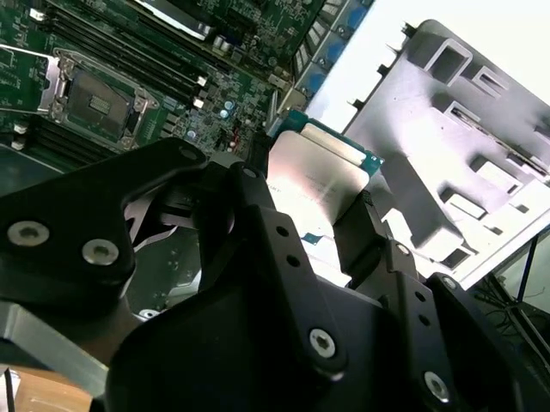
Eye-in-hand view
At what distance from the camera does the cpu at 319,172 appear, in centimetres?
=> Roughly 15.0cm
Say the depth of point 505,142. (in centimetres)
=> Roughly 35.9cm
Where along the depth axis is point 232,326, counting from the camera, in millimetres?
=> Roughly 69mm
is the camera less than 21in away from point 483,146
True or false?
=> True
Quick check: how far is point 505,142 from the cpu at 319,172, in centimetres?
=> Roughly 31.3cm
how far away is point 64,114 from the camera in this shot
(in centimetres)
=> Roughly 33.5cm
